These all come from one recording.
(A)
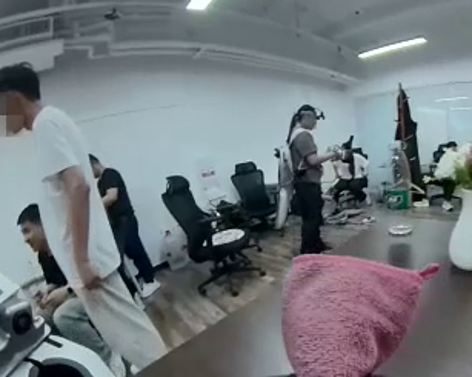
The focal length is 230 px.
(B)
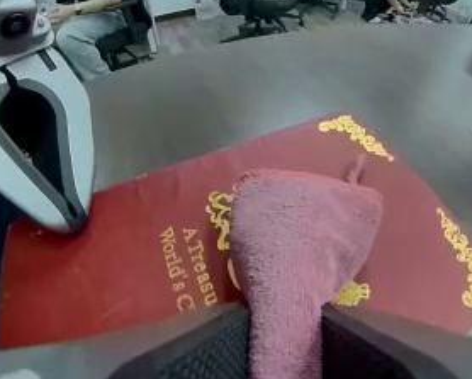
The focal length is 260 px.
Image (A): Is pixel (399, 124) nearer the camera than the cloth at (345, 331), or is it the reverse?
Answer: cloth at (345, 331)
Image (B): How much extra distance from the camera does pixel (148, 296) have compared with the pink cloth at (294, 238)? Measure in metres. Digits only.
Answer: 0.02
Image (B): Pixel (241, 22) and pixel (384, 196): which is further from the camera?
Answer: pixel (241, 22)
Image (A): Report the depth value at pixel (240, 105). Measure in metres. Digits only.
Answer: 3.91
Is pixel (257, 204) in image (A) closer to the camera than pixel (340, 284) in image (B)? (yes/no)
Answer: No
